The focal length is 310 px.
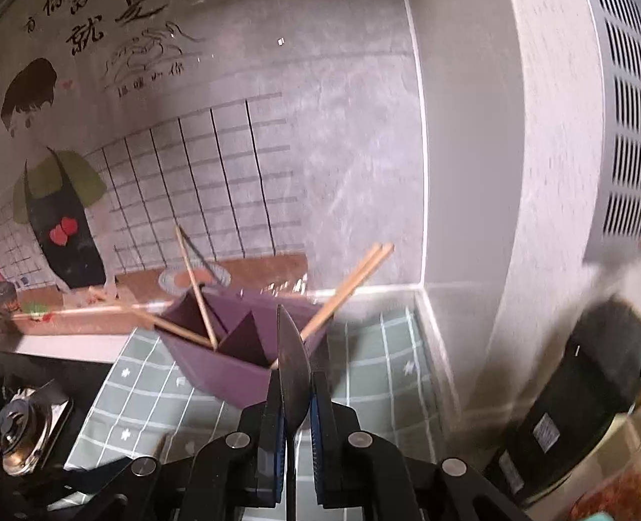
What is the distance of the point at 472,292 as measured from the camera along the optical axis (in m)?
0.222

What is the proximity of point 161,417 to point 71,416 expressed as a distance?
0.557 ft

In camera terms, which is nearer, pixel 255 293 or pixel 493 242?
pixel 493 242

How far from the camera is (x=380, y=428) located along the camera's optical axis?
10.80 inches

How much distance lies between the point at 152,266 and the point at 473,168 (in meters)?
0.413

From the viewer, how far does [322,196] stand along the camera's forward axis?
0.346 m

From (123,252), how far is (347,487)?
0.451m

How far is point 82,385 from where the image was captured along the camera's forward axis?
346mm

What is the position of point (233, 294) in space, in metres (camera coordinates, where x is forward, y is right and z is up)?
(0.337, -0.098, -0.038)

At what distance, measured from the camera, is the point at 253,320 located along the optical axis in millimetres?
330

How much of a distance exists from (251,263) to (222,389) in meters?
0.163

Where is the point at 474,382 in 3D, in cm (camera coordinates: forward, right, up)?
(20.8, 12.5, -9.2)

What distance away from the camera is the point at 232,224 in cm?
36.7

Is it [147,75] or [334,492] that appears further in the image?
[147,75]

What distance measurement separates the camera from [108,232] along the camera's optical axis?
37.2 centimetres

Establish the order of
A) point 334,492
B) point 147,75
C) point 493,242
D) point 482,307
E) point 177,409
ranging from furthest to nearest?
point 177,409, point 147,75, point 482,307, point 493,242, point 334,492

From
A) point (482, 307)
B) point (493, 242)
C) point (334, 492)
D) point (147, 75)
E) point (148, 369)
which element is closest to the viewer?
point (334, 492)

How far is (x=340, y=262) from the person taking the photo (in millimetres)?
387

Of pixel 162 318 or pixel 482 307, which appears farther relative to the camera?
pixel 162 318

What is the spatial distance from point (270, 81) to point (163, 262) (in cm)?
28.0

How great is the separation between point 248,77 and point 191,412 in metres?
0.389

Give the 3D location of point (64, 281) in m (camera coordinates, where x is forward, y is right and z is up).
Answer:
(0.420, -0.467, -0.021)

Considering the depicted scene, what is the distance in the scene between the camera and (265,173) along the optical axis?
334 millimetres
